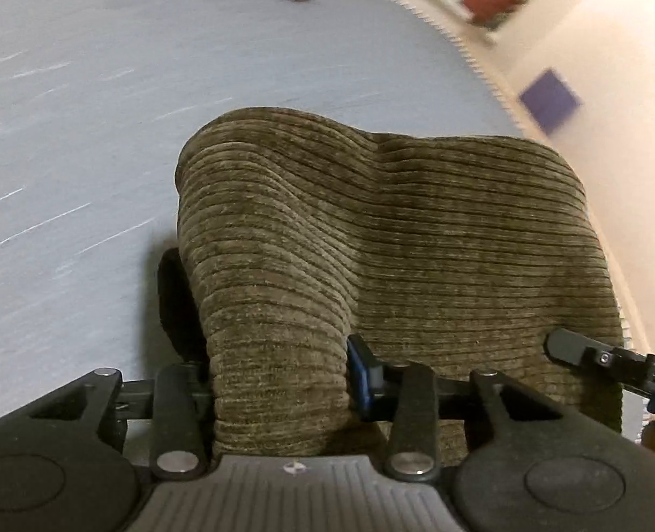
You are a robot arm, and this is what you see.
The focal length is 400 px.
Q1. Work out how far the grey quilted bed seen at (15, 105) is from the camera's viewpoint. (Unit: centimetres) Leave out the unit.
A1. 21

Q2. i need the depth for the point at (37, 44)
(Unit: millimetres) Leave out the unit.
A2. 247

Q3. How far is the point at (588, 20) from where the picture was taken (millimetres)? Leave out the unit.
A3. 1151

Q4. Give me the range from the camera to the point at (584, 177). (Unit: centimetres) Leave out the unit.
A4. 124

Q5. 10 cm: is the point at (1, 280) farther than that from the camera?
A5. Yes

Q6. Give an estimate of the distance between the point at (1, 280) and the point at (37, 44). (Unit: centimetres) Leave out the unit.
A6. 24

